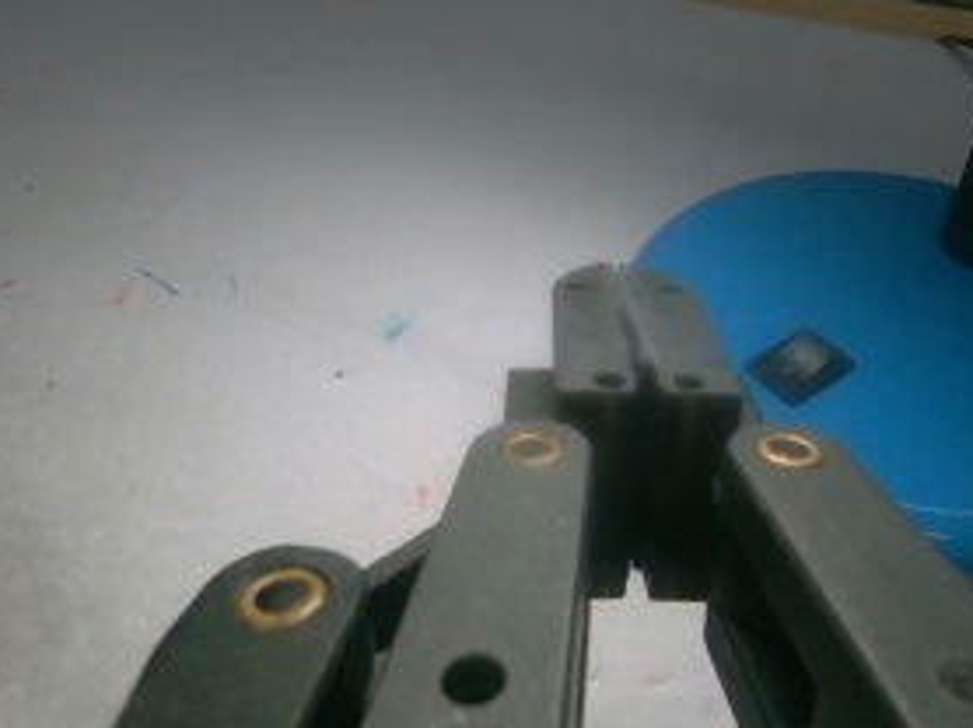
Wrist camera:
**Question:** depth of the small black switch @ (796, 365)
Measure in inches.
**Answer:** The camera sees the small black switch @ (796, 365) at a depth of 6.9 in.

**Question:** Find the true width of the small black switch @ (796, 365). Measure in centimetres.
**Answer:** The width of the small black switch @ (796, 365) is 1.4 cm.

